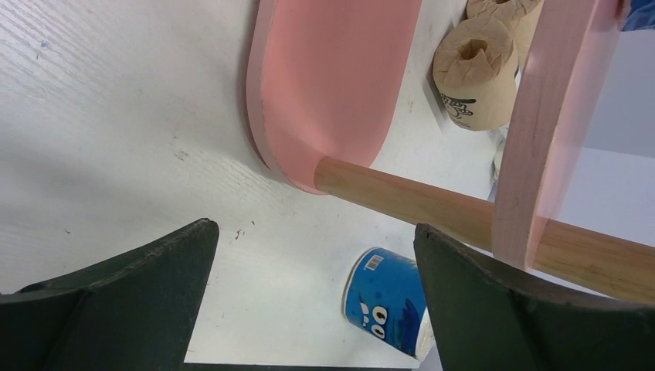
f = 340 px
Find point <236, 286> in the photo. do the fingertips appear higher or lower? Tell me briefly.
In the photo, the fingertips appear higher than point <236, 286>.
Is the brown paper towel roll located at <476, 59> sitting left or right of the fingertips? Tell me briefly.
Looks like right.
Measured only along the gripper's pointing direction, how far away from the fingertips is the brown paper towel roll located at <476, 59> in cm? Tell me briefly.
Around 30 centimetres forward.
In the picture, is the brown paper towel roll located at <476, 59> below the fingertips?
No.
